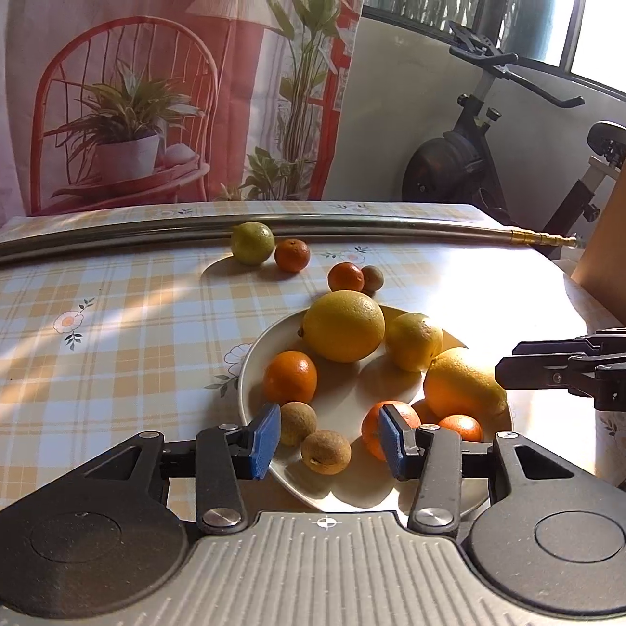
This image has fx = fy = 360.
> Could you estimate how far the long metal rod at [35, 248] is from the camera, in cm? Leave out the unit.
31.5
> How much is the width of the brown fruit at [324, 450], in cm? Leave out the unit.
2.9
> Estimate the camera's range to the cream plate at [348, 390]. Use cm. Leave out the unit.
26.4
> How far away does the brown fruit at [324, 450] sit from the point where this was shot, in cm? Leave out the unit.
19.5
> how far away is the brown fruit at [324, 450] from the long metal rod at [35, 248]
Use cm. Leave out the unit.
39.7
